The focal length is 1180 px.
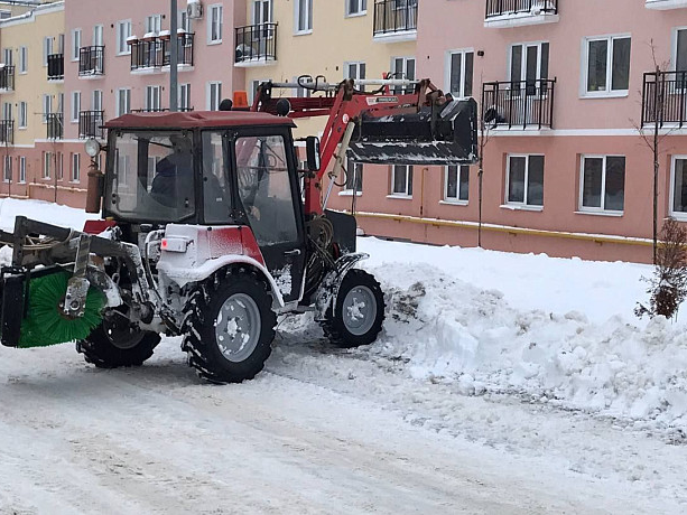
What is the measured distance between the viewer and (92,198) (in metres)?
11.5

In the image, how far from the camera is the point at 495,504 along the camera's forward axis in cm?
705

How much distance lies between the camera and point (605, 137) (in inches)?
991

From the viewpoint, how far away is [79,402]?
9.78 m

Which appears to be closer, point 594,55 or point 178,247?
point 178,247

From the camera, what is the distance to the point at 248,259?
10671 millimetres

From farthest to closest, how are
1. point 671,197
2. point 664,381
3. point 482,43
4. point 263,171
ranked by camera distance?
point 482,43
point 671,197
point 263,171
point 664,381

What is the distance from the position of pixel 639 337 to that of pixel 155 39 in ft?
109

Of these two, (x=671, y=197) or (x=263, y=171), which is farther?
(x=671, y=197)

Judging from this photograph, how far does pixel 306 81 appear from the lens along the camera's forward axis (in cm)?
1224

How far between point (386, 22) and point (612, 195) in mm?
9062

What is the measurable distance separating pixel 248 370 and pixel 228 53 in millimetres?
28571

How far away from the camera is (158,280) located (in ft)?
34.6

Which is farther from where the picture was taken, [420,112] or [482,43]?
[482,43]

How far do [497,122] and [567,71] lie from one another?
224 centimetres

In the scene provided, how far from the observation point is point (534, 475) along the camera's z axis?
25.3 ft

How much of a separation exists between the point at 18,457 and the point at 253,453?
62.4 inches

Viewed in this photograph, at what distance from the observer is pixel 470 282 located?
1459 centimetres

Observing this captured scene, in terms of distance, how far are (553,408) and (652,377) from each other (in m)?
0.84

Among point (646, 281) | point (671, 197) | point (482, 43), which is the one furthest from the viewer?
point (482, 43)

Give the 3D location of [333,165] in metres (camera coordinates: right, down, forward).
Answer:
(-0.11, -0.98, 12.54)

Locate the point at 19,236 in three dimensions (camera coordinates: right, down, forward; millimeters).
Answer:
(-2714, -174, 9874)

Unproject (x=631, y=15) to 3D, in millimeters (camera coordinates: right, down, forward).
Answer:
(5920, -4987, 24222)
